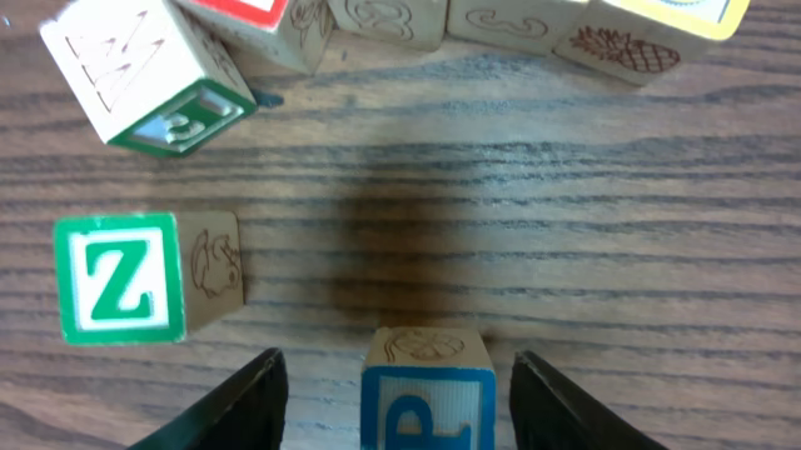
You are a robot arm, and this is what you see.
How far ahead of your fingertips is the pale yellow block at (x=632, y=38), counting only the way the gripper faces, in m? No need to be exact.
0.03 metres or so.
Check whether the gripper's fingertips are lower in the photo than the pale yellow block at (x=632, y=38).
Yes.
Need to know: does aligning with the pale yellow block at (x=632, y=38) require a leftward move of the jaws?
No.
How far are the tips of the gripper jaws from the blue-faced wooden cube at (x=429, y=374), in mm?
11 millimetres away.
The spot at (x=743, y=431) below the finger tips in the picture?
Yes.
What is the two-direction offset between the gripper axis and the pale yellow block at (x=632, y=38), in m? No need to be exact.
Shift 0.05 metres right and 0.07 metres up.
